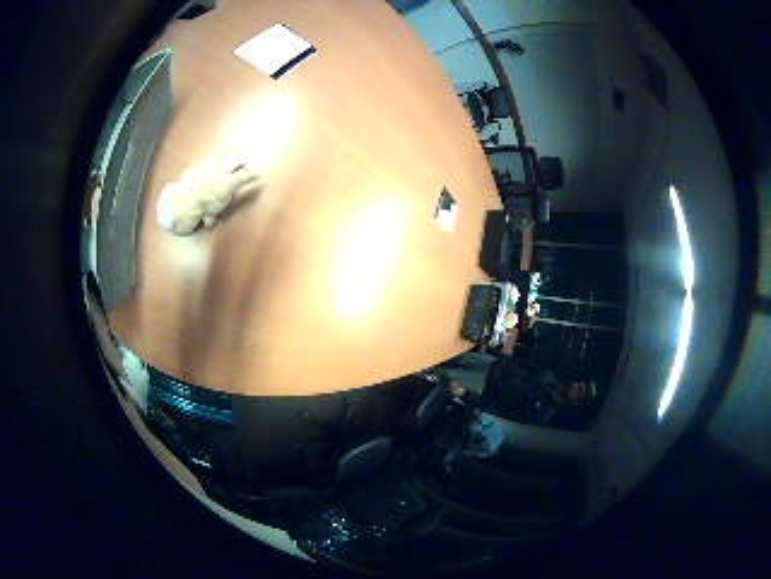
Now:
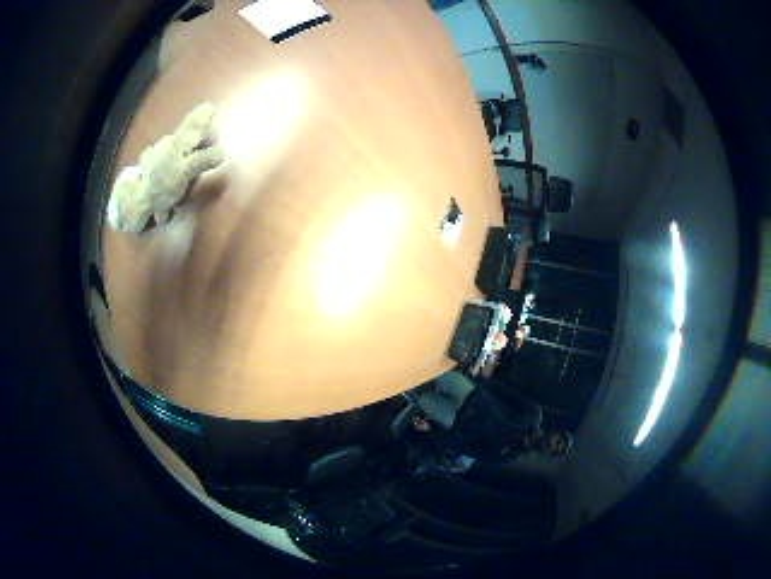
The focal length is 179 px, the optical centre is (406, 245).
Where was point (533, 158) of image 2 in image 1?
[526, 141]
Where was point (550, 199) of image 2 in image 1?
[543, 178]
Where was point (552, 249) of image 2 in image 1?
[556, 229]
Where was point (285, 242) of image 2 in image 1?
[308, 235]
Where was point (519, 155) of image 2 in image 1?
[509, 140]
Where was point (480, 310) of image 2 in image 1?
[487, 290]
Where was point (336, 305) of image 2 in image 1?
[352, 285]
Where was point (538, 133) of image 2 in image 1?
[526, 117]
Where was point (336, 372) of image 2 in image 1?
[357, 348]
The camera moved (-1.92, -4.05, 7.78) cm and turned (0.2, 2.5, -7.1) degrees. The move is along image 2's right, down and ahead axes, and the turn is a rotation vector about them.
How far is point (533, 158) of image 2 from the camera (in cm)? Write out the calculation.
In image 1: (526, 141)
Lens distortion: too large to triangulate
Depth by eye ≈ 237.1 cm
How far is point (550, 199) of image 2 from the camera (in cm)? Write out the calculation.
In image 1: (543, 178)
Lens distortion: too large to triangulate
Depth by eye ≈ 109.5 cm
